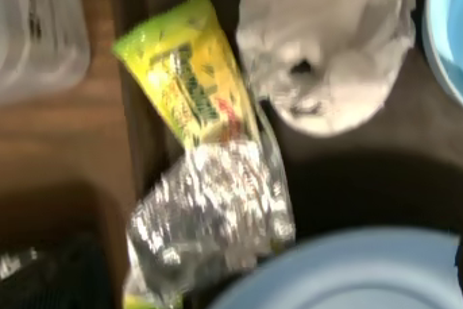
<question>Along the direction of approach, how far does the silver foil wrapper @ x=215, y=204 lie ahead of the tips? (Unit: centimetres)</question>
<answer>Approx. 10.1 centimetres</answer>
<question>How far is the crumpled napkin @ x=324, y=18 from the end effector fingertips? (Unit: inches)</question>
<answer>Approx. 5.1 inches</answer>
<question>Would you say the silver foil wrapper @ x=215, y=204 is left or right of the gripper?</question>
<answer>Left</answer>
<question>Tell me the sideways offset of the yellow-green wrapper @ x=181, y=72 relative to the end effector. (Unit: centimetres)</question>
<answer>Left by 4.7 centimetres</answer>
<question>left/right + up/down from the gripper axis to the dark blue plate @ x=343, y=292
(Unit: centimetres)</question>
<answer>Right by 3.4 centimetres, down by 11.7 centimetres</answer>
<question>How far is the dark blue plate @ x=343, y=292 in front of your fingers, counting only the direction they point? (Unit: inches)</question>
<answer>Approx. 3.5 inches</answer>
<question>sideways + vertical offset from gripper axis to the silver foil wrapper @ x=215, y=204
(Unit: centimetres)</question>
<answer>Left by 3.1 centimetres, down by 6.8 centimetres</answer>
